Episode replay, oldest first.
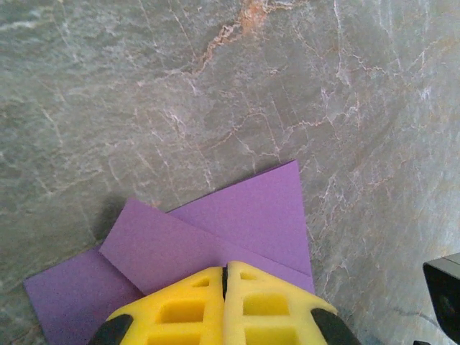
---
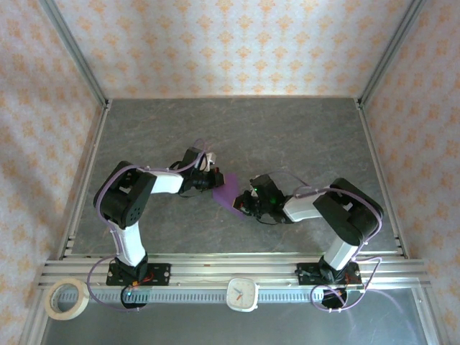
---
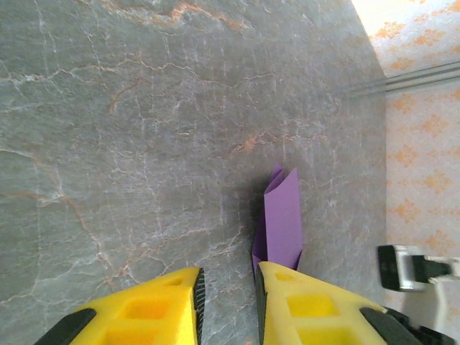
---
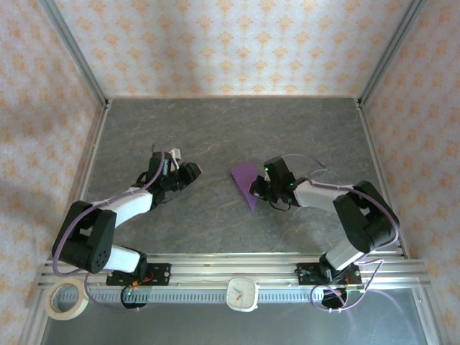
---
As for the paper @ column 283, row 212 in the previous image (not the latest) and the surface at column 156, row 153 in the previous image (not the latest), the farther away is the paper @ column 283, row 212 in the previous image (not the latest).
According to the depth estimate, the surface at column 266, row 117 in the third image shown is 27.0 cm from the camera.
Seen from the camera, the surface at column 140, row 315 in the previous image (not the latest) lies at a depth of 7.4 cm.
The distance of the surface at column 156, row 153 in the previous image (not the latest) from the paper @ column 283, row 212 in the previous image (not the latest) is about 13.8 cm.
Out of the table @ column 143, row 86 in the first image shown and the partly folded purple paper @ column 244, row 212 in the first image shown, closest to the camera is the table.
